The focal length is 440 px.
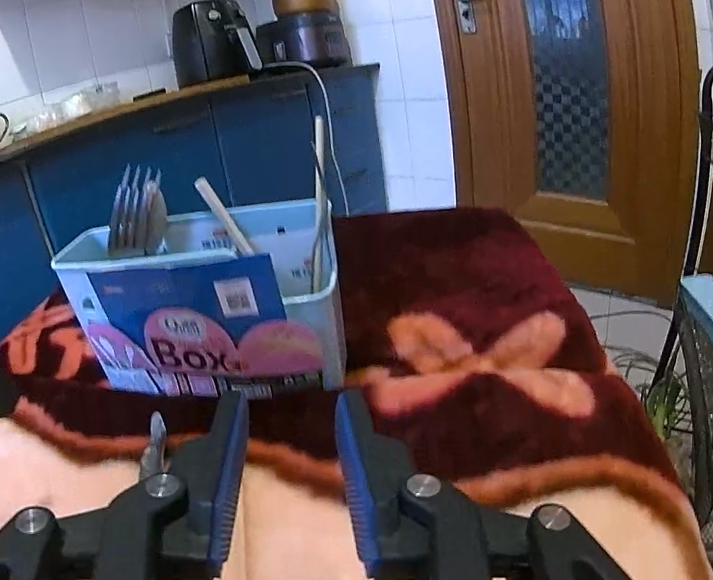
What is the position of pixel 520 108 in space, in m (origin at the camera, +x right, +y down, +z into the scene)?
(0.558, -0.584, 1.295)

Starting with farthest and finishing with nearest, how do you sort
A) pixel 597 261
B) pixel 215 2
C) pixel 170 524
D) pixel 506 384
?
pixel 597 261 > pixel 215 2 > pixel 506 384 > pixel 170 524

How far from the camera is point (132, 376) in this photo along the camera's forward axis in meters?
0.286

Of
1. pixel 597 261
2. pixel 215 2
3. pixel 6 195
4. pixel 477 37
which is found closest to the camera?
pixel 6 195

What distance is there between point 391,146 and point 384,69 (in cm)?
29.7

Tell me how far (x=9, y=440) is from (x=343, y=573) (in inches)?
10.47

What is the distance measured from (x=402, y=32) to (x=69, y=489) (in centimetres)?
158.0

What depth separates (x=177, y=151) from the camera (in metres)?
0.883

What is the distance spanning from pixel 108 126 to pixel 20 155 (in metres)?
0.194

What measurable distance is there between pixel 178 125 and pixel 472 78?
97.0 centimetres

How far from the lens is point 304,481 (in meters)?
0.218

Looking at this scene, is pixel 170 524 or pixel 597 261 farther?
pixel 597 261

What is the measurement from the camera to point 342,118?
1.383 metres

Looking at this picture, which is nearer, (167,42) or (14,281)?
(14,281)

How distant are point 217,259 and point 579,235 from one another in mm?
1429

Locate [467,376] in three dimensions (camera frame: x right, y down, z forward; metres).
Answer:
(0.071, 0.055, 0.272)

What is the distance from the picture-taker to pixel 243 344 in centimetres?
25.4

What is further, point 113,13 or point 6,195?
point 113,13

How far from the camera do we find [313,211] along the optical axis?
0.283 metres

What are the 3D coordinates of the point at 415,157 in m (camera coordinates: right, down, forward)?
(0.229, -0.488, 1.586)

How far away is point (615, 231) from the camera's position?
4.242ft

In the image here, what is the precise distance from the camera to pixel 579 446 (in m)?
0.214

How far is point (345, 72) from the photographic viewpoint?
4.430 ft
